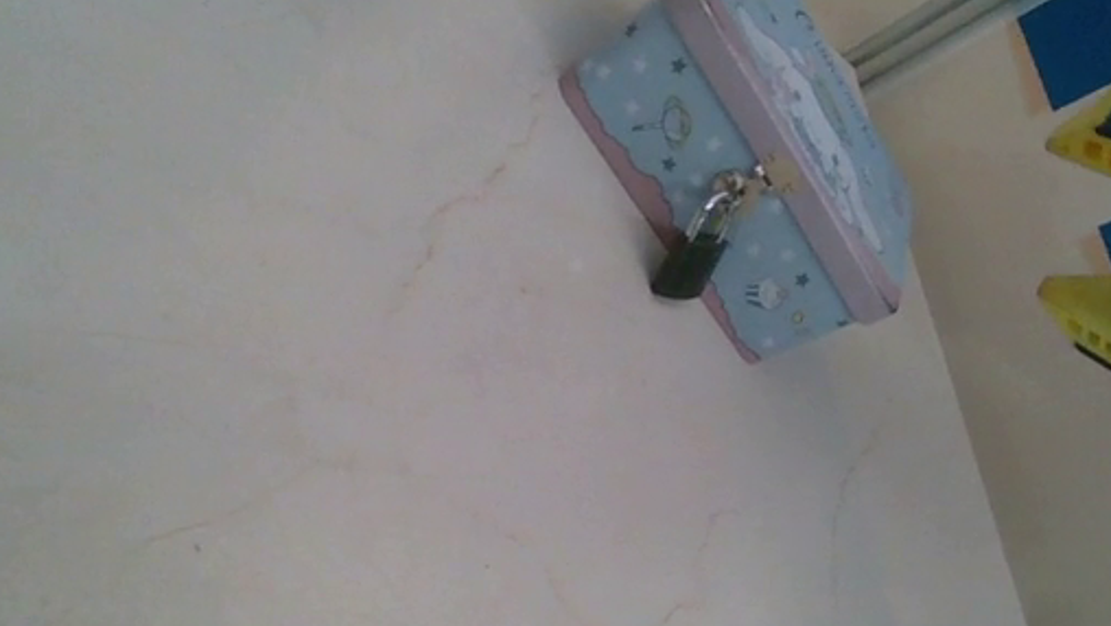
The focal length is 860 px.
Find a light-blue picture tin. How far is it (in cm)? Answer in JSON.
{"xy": [722, 82], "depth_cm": 34.8}
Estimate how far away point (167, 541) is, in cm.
19.0
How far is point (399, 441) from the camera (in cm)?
24.9
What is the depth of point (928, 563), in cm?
52.5
